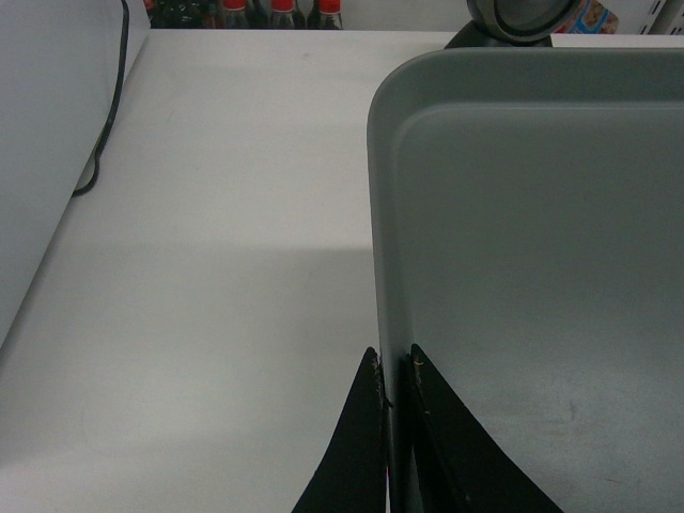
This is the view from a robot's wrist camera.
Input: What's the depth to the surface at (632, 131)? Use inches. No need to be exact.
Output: Roughly 6 in.
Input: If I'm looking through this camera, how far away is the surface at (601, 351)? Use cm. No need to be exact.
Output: Roughly 10 cm.
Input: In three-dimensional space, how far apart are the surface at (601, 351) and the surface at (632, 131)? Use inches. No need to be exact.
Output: Roughly 3 in.
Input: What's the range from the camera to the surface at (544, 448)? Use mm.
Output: Roughly 95 mm.
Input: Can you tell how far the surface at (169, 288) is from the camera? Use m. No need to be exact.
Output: Roughly 0.25 m.
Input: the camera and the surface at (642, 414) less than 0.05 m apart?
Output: No.
